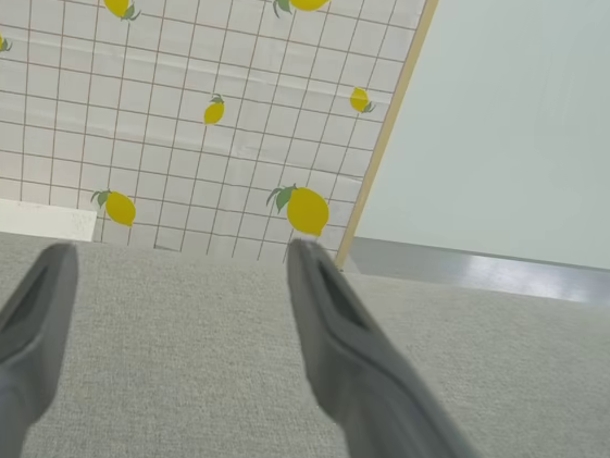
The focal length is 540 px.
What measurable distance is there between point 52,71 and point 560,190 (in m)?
1.12

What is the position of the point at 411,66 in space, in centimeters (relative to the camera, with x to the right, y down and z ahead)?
(16.3, -26.0, 91.2)

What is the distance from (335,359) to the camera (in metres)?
0.08

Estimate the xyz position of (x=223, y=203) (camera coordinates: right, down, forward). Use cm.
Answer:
(-14.2, -4.6, 93.6)

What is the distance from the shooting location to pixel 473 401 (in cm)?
35.0

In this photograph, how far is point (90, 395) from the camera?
0.25 metres

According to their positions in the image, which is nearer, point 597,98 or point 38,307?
point 38,307

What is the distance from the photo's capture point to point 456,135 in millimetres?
1211

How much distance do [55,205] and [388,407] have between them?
0.89 meters

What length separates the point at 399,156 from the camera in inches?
46.97

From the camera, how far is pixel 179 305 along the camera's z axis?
350 millimetres

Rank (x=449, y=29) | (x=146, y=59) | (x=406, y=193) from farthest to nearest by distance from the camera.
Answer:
(x=406, y=193)
(x=449, y=29)
(x=146, y=59)

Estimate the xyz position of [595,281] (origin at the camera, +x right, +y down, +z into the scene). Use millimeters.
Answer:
(693, 127, 1518)

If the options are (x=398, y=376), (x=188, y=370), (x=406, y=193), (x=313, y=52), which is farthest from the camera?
(x=406, y=193)

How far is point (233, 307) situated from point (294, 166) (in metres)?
0.59

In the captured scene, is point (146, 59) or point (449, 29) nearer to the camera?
point (146, 59)

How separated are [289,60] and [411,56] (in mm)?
194

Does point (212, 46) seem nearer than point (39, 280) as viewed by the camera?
No

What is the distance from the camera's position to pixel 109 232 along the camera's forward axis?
0.90 metres

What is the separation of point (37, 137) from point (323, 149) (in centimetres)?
48.0

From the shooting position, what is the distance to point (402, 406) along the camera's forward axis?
2.94 inches

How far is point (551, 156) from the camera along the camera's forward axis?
51.11 inches

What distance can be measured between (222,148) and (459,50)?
0.53 meters
